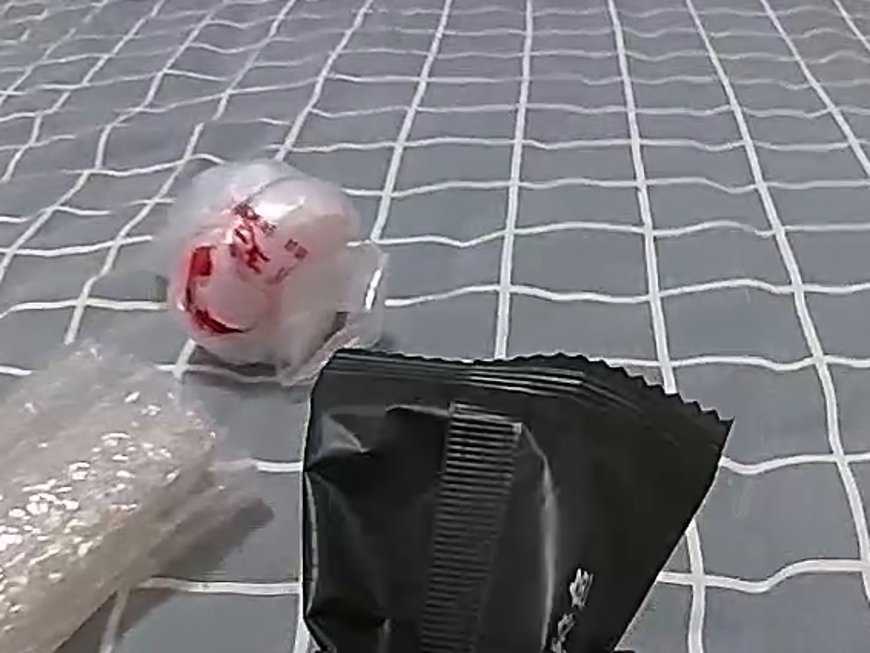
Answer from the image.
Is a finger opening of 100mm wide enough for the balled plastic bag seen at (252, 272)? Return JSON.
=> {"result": true}
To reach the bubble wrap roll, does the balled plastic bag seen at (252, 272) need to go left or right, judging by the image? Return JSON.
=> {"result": "left"}
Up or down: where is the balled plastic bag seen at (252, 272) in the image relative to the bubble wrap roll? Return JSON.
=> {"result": "up"}
